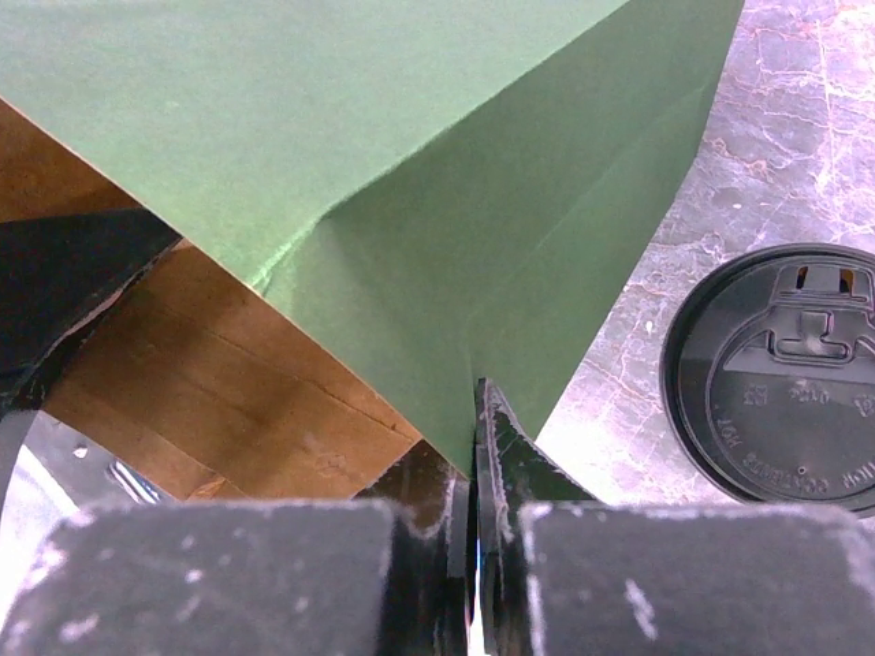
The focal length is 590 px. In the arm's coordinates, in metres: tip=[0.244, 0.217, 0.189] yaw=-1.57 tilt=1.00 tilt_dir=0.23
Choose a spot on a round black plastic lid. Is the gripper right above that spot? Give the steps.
Round black plastic lid: pixel (816, 368)
Spot straight below the gripper: (589, 384)
Error right in the picture ≈ 0.089 m
Error up in the picture ≈ 0.007 m
Picture right, in the arm's axes = (cos(yaw), sin(yaw)) = (cos(-1.57), sin(-1.57)) = (0.001, -1.000)
Picture up, in the arm's axes = (-sin(yaw), cos(yaw)) = (1.000, 0.001)
Move = error right × picture right + error up × picture up = 0.089 × (0.001, -1.000) + 0.007 × (1.000, 0.001) = (0.007, -0.089) m
Target = tip + move = (0.244, 0.217) + (0.007, -0.089) = (0.251, 0.128) m
Length of the move = √(0.007² + (-0.089)²) = 0.089 m
Lined up (within 0.02 m)? 0.089 ≥ 0.02, so no
